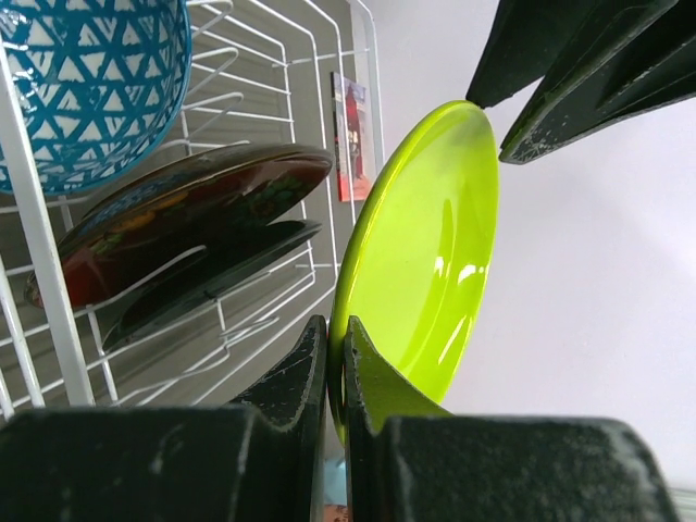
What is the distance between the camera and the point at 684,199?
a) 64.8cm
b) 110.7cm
a) 64.8cm

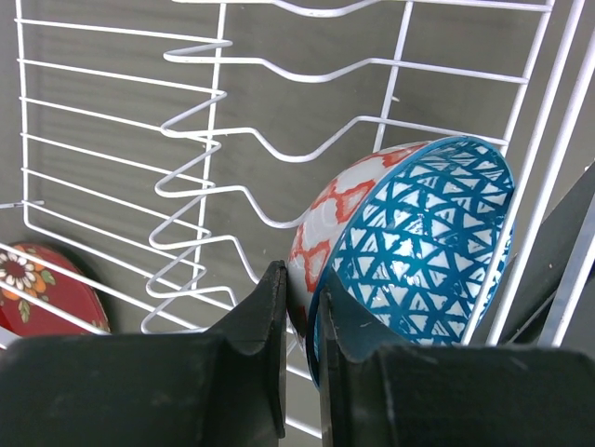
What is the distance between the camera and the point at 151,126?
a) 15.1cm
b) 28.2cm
b) 28.2cm

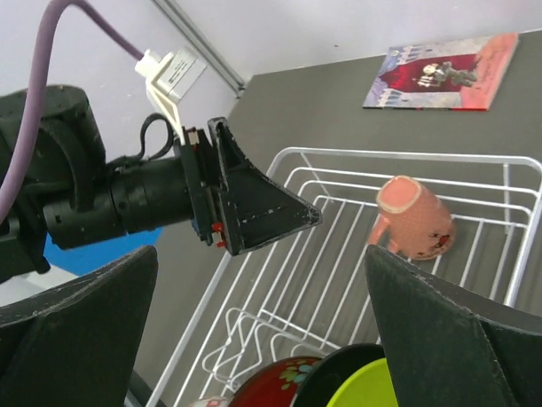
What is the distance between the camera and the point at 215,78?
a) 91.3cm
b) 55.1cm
a) 91.3cm

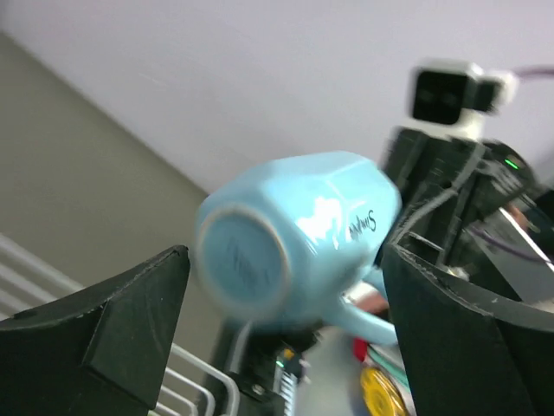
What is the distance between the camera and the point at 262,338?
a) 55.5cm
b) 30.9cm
a) 55.5cm

